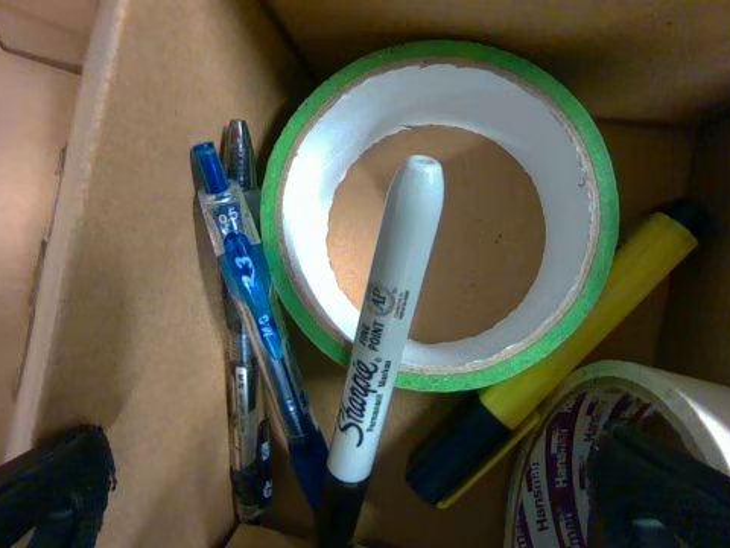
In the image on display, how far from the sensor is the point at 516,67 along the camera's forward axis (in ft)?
0.42

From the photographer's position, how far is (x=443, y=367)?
0.433 ft

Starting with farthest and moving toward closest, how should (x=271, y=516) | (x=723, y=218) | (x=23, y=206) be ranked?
(x=23, y=206)
(x=271, y=516)
(x=723, y=218)

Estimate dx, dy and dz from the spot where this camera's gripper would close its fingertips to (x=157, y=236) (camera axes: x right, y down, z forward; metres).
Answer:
(-0.044, -0.042, 0.013)

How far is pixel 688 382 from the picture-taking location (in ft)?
0.35

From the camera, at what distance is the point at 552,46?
127mm

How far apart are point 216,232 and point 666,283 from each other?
138 millimetres

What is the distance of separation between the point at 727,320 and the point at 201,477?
0.498 feet

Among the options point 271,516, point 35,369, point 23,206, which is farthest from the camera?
point 23,206

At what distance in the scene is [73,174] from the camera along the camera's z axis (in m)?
0.09

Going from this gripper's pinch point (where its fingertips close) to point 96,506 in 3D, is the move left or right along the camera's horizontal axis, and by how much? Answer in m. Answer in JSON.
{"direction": "left", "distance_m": 0.047}

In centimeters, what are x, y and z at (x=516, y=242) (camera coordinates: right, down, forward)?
(5.0, -1.0, 16.2)

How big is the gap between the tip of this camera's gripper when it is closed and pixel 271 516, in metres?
0.10

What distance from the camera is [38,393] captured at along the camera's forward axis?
3.28 inches

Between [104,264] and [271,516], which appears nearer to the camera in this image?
[104,264]

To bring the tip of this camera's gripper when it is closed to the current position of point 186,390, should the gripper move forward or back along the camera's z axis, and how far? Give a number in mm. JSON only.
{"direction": "forward", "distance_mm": 34}

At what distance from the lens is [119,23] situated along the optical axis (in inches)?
3.33

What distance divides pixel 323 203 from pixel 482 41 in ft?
0.22

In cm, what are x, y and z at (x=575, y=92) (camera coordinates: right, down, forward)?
(6.3, -5.4, 14.8)

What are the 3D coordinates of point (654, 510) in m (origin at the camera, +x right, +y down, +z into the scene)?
(0.046, 0.038, 0.078)

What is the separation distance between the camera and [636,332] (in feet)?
0.52

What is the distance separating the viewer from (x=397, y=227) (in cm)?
9.4

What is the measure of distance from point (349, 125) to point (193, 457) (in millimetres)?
105

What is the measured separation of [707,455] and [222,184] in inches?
4.44

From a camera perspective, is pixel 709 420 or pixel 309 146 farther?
pixel 309 146

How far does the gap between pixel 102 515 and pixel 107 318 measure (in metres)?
0.04
